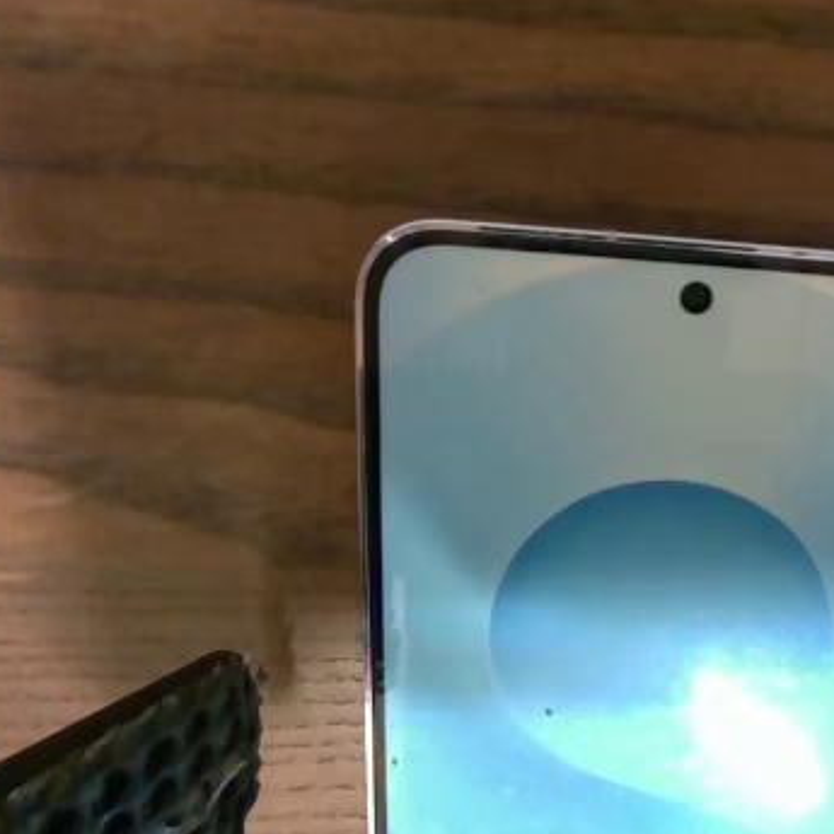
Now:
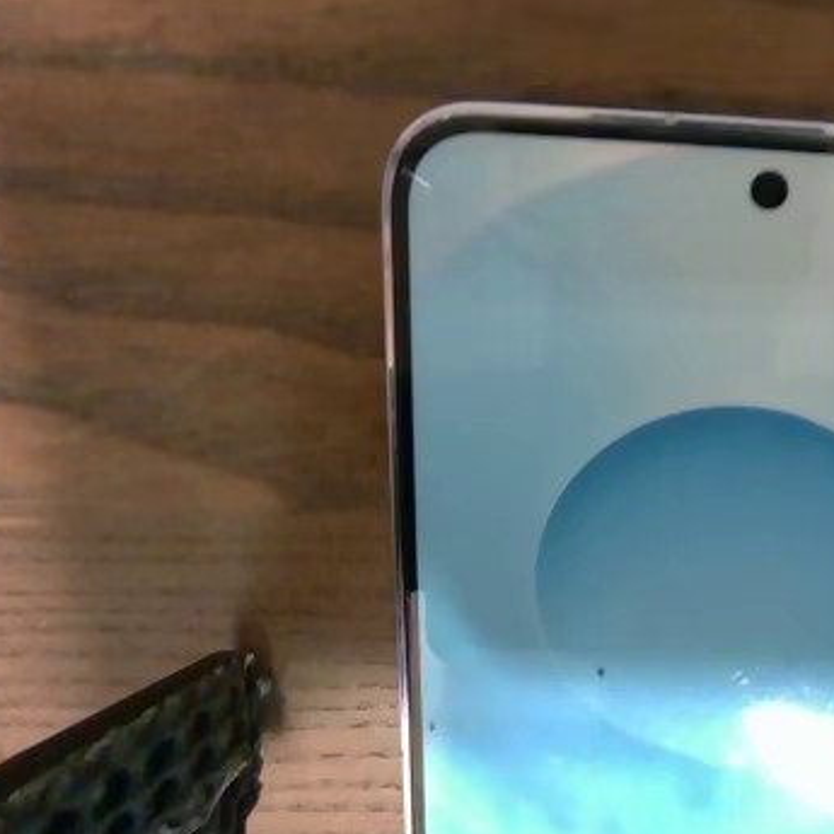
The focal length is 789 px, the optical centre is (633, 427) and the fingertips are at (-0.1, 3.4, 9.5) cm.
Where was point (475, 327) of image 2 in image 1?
[438, 411]
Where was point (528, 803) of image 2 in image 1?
[482, 833]
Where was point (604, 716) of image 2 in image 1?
[552, 750]
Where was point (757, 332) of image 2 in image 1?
[685, 417]
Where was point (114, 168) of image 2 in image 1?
[108, 260]
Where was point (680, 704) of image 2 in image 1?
[619, 739]
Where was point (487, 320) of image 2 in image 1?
[448, 404]
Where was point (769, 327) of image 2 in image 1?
[696, 413]
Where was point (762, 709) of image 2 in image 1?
[693, 743]
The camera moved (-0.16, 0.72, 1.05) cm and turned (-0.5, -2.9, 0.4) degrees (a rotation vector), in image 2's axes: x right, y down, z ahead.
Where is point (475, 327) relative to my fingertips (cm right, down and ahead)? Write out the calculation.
Same point in image 1: (438, 411)
Lens distortion: small
Without the rotation = (438, 411) rotated by (0.5, 2.9, -0.4) degrees = (480, 406)
Parallax in y = 406 − 327 = 79 px
Pixels from centre = 406 − 427 = -21 px
Depth = (focal length × move down − pixels from centre × move ahead) ÷ parallax = (789 × 0.72 − (-21) × 1.05) ÷ 79 = (568.08 − (-22.05)) ÷ 79 = 590.13 ÷ 79 = 7.5 cm
Right of the camera = (x − centre x) × depth ÷ focal length = (475 − 633) × 7.5 ÷ 789 = -1.5 cm
Down from the camera = (y − centre y) × depth ÷ focal length = (327 − 427) × 7.5 ÷ 789 = -1.0 cm
From the fingertips = (right, down, depth) − fingertips = (-1.5, -1.0, 7.5) − (-0.1, 3.4, 9.5) = (-1.4, -4.4, -2.0) cm
Would the fingertips close on that exact spot? no
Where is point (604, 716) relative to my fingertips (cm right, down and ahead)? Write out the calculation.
Same point in image 1: (552, 750)
Lens distortion: small
Without the rotation = (552, 750) rotated by (0.5, 2.9, -0.4) degrees = (595, 741)
Parallax in y = 741 − 716 = 25 px
Pixels from centre = 741 − 427 = 314 px
Depth = (focal length × move down − pixels from centre × move ahead) ÷ parallax = (789 × 0.72 − 314 × 1.05) ÷ 25 = (568.08 − 329.7) ÷ 25 = 238.38 ÷ 25 = 9.5 cm
Right of the camera = (x − centre x) × depth ÷ focal length = (604 − 633) × 9.5 ÷ 789 = -0.3 cm
Down from the camera = (y − centre y) × depth ÷ focal length = (716 − 427) × 9.5 ÷ 789 = 3.5 cm
From the fingertips = (right, down, depth) − fingertips = (-0.3, 3.5, 9.5) − (-0.1, 3.4, 9.5) = (-0.2, 0.1, 0.0) cm
Would the fingertips close on that exact spot? yes
